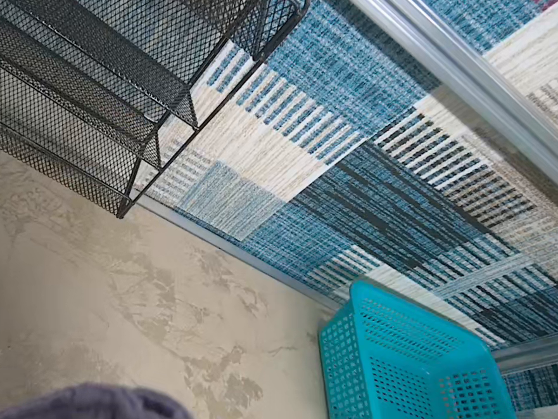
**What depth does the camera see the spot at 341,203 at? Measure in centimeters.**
66.3

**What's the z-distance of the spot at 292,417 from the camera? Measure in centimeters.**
59.4

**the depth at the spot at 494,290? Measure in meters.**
0.827

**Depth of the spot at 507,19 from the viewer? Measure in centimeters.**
48.6

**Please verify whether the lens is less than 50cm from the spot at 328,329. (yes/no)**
No.

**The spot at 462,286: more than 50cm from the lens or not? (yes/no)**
Yes.

